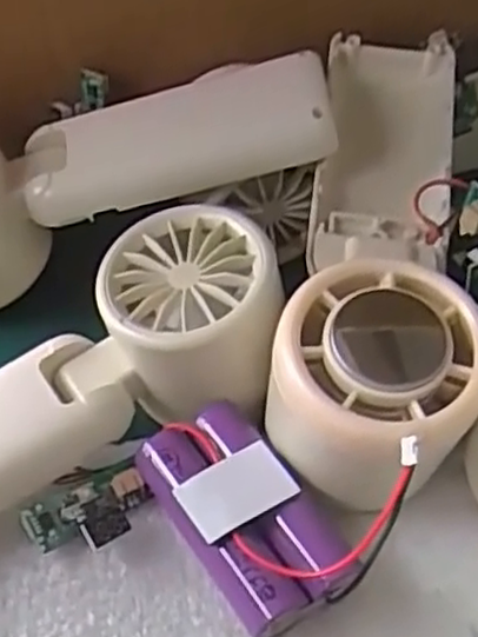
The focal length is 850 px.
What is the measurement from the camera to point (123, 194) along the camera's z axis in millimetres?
280

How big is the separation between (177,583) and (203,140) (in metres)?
0.136

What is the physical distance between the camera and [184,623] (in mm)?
228

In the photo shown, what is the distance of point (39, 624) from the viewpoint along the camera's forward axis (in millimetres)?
231

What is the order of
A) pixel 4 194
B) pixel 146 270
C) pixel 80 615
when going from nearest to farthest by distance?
pixel 80 615 < pixel 146 270 < pixel 4 194

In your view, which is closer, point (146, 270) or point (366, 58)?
point (146, 270)

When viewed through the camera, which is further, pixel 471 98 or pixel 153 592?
pixel 471 98

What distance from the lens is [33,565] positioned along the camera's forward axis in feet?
0.791

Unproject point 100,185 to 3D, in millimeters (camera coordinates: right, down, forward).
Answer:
(-45, -43, 280)

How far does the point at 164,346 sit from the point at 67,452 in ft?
0.144

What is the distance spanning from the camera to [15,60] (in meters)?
0.355

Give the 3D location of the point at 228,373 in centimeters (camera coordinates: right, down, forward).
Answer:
(-0.3, 1.6, 24.8)

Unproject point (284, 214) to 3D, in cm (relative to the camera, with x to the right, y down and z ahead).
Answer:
(1.6, -3.7, 31.1)

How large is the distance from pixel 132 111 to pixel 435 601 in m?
0.187

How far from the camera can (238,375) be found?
249 mm

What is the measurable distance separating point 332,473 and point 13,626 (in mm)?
100

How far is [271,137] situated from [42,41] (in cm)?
12.8

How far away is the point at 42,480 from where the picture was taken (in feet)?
0.815

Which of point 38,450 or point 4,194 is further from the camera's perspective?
point 4,194

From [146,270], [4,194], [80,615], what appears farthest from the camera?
[4,194]

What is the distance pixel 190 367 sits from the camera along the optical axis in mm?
245

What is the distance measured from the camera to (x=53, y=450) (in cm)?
24.5

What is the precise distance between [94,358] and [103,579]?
0.233 feet
